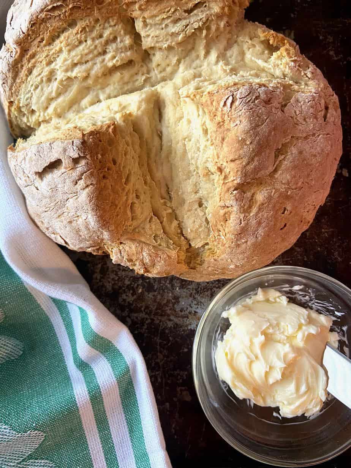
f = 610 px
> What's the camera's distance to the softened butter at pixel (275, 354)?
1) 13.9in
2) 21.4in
1)
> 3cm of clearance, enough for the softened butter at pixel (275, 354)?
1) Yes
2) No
2)
